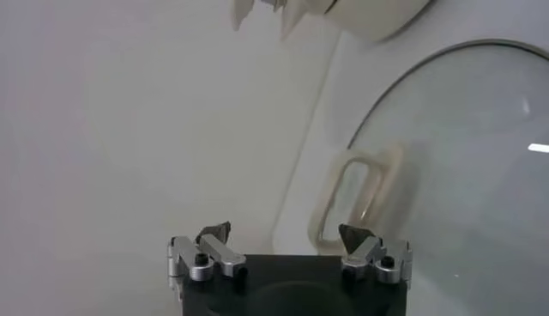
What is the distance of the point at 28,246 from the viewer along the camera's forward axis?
0.616m

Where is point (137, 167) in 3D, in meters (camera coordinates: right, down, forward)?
(-0.297, 0.016, 0.603)

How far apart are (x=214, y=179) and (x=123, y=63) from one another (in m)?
0.296

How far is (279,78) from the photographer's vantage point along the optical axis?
59.3 centimetres

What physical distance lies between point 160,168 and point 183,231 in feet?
0.500

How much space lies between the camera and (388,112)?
0.983ft

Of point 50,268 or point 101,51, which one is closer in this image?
point 101,51

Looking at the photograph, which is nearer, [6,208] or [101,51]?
[101,51]

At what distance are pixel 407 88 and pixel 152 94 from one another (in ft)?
1.608

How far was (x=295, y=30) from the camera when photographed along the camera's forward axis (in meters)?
0.577

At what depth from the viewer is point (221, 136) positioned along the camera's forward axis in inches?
23.89

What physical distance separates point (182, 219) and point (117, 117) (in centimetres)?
25.6

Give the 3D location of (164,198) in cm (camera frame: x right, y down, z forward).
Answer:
(-24.7, 8.7, 62.3)

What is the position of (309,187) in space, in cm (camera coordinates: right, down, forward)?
(5.9, 5.0, 49.9)

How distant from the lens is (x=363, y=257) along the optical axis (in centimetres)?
15.7

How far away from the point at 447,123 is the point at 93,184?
65.6 centimetres

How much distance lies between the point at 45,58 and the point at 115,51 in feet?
0.421

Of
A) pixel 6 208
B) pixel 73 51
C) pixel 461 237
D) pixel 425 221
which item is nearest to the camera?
pixel 461 237

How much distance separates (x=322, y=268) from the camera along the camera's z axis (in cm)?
15.6

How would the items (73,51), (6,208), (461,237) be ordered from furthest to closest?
1. (6,208)
2. (73,51)
3. (461,237)

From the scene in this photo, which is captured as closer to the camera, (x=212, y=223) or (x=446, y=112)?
(x=446, y=112)

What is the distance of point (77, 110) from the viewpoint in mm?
568

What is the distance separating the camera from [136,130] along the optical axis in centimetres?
58.8
